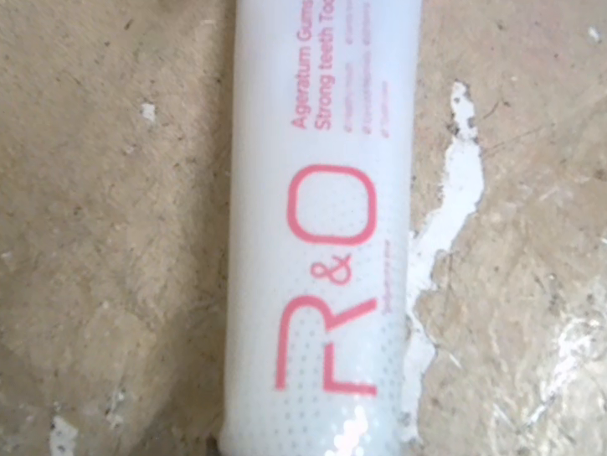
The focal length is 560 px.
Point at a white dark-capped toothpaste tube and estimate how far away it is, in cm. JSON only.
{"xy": [327, 22], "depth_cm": 10.7}
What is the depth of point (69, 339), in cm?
11.3
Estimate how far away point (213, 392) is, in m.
0.112
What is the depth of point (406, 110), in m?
0.109
